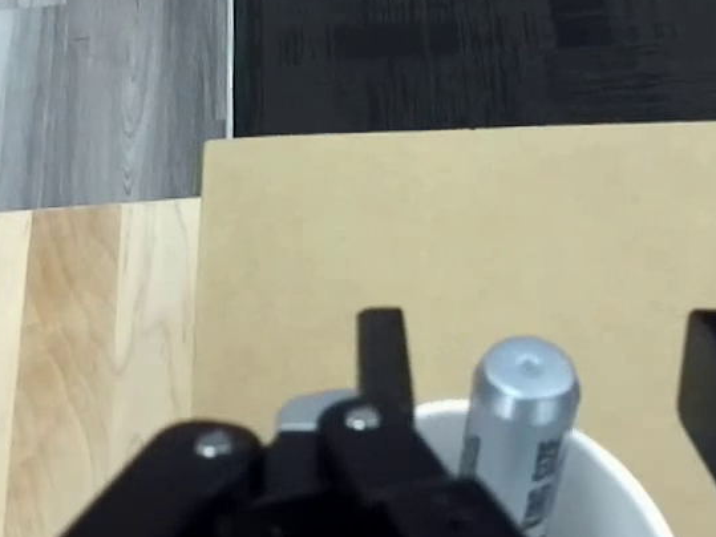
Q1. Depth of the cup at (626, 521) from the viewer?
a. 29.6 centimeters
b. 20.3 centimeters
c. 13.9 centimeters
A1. b. 20.3 centimeters

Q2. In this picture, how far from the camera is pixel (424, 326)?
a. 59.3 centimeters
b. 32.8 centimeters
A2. b. 32.8 centimeters

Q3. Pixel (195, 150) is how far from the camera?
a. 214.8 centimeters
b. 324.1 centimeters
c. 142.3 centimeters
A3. c. 142.3 centimeters

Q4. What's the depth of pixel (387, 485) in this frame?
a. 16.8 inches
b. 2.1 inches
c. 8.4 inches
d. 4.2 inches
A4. d. 4.2 inches

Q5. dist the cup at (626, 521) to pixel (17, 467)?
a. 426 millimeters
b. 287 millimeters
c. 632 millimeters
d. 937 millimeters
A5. b. 287 millimeters

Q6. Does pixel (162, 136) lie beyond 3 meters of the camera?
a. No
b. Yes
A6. a. No

